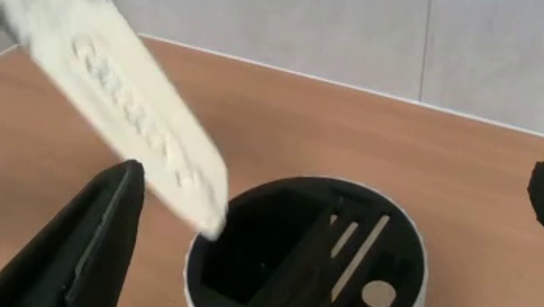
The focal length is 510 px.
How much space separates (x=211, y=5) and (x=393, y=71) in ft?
1.088

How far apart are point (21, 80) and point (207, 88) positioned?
37.7cm

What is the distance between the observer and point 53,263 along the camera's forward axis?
0.093 metres

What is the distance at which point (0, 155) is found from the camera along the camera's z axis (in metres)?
0.780

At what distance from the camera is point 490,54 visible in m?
0.628

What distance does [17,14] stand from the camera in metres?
0.238

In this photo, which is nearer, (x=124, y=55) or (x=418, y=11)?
(x=124, y=55)

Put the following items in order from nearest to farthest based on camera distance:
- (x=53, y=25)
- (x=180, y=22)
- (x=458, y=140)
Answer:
(x=53, y=25) → (x=458, y=140) → (x=180, y=22)

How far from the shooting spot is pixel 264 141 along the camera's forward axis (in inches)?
28.05

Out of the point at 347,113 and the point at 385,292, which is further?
the point at 347,113

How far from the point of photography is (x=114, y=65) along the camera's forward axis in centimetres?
25.3

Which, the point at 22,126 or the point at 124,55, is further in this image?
the point at 22,126

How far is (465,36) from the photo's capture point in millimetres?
637

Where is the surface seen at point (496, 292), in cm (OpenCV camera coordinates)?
(21.4, 13.1, 46.5)

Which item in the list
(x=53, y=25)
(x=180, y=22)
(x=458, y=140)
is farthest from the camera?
(x=180, y=22)

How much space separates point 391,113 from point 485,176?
179mm

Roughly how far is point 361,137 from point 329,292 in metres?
0.422

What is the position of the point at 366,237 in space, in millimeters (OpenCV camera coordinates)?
(60, 53, 318)

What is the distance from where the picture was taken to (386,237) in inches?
12.40

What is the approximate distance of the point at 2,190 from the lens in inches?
27.91

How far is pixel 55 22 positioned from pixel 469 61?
21.42 inches

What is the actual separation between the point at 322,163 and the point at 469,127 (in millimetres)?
207

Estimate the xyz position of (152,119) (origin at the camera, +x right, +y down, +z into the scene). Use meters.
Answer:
(-0.060, -0.017, 0.264)
